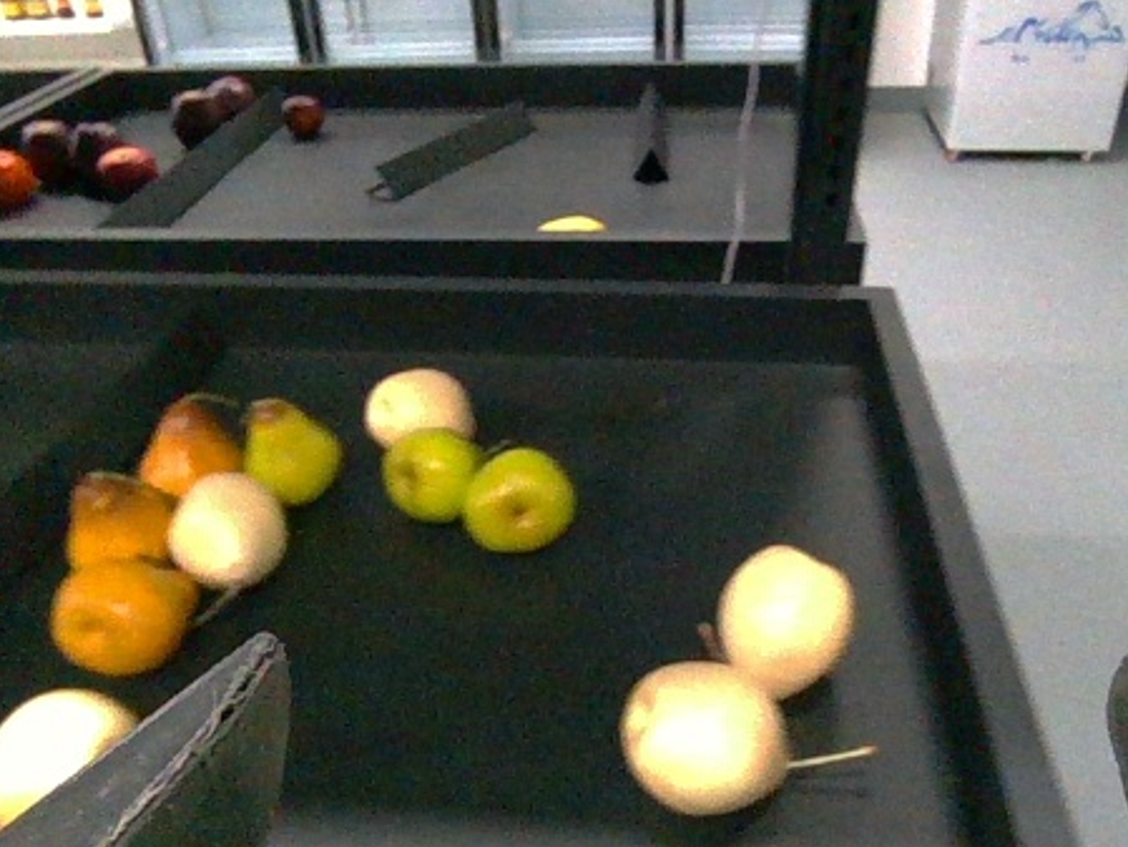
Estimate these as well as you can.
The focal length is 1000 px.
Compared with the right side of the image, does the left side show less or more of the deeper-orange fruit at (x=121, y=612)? More
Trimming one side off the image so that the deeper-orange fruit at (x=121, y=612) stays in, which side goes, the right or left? Right
